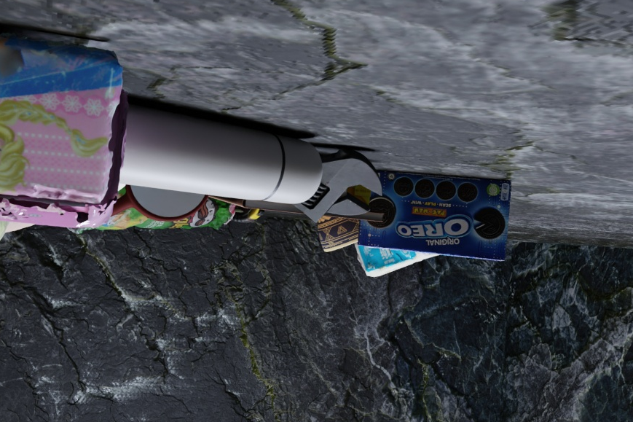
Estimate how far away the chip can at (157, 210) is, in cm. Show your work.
Opposite edges: (113, 209), (236, 207)
Actual size across the line of sight ≈ 15.2 cm
Apparent size = sqrt((236 - 113)^2 + (209 - 207)^2) = 123 px
Focal length ≈ 670 px
Depth = focal length * actual size / apparent size = 670 * 15.2 / 123 = 82.8 cm
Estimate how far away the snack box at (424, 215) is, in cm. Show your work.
Opposite edges: (360, 222), (507, 235)
Actual size across the line of sight ≈ 15.3 cm
Apparent size = sqrt((507 - 360)^2 + (235 - 222)^2) = 148 px
Depth = focal length * actual size / apparent size = 670 * 15.3 / 148 = 69.3 cm
